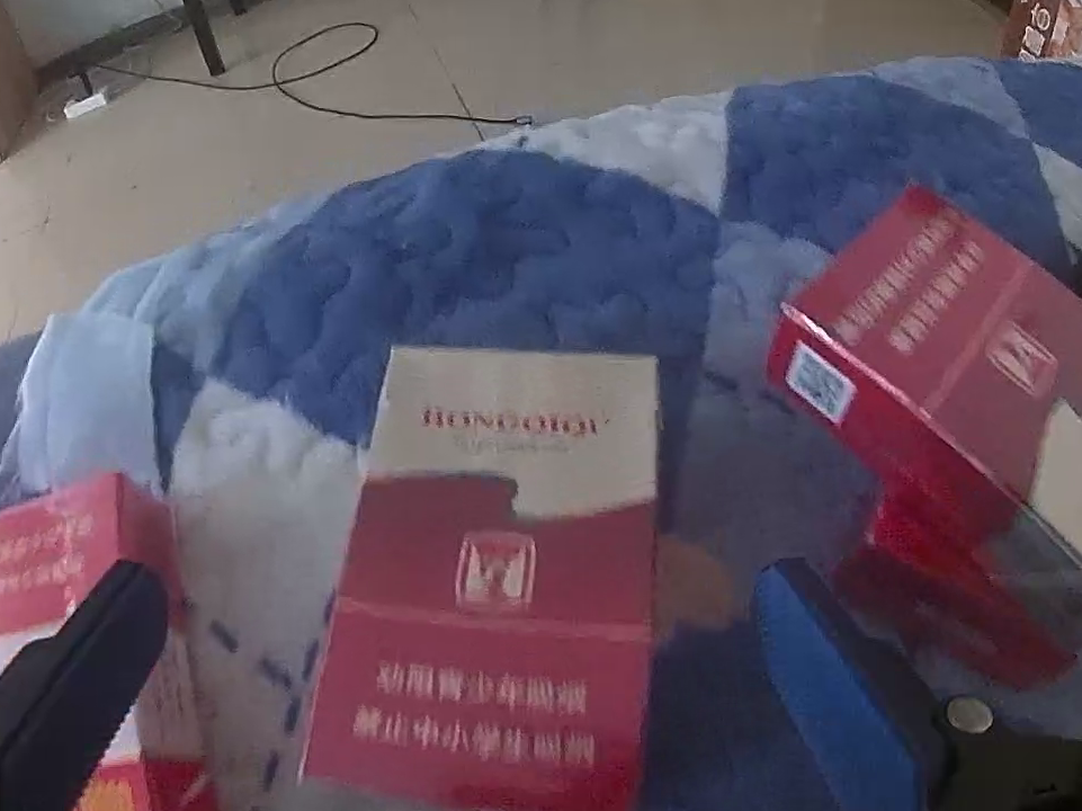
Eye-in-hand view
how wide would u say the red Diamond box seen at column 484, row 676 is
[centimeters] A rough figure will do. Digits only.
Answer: 5
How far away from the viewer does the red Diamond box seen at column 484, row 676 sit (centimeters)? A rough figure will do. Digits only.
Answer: 9
